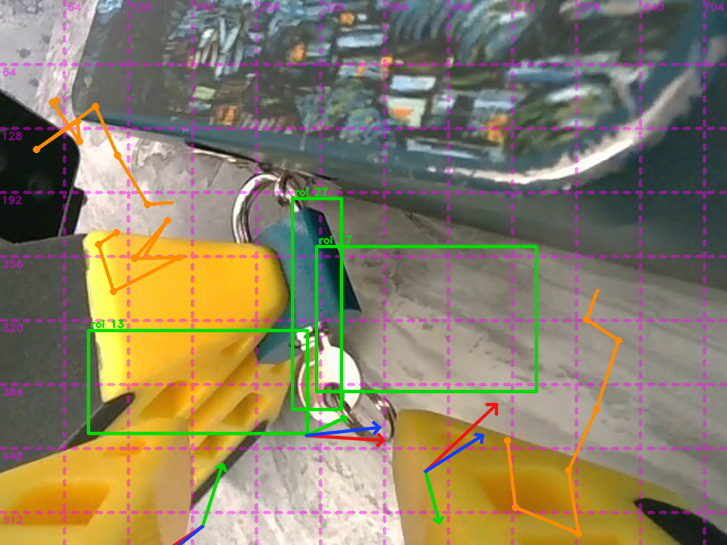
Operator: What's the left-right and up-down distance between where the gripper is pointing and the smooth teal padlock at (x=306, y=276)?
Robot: Shift 0.3 cm to the right and 1.2 cm up.
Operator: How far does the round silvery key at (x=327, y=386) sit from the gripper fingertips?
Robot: 2.1 cm away.
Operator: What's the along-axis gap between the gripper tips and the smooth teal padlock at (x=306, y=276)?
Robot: The smooth teal padlock at (x=306, y=276): 3.1 cm.
